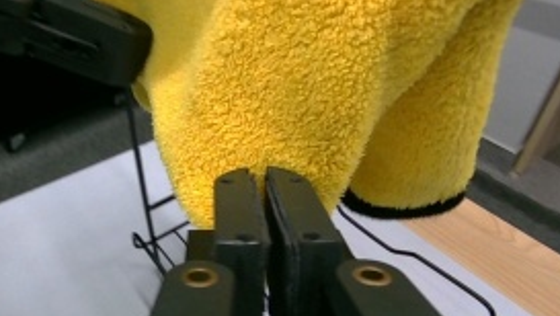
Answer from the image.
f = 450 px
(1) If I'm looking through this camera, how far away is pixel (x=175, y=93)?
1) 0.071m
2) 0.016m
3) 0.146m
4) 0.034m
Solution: 3
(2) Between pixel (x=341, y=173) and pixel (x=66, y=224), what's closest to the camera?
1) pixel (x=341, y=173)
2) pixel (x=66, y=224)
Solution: 1
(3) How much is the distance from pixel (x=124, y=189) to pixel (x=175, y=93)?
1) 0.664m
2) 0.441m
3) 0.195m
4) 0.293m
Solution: 4
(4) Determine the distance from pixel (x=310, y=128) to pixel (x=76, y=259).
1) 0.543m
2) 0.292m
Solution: 2
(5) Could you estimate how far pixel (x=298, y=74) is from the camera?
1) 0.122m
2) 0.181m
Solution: 1
